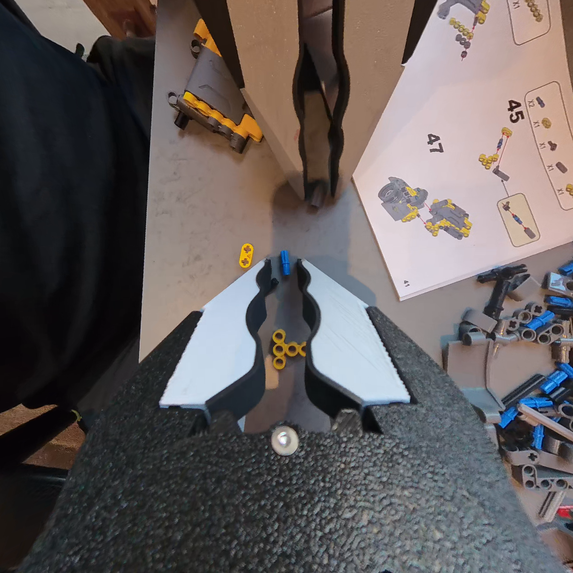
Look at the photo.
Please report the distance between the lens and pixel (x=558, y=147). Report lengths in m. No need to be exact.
0.14

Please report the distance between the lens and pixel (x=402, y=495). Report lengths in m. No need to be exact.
0.04

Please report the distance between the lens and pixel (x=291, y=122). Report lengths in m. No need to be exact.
0.11

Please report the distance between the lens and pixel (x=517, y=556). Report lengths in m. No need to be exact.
0.04

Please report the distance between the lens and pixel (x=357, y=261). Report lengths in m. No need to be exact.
0.15

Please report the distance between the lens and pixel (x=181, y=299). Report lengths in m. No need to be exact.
0.16

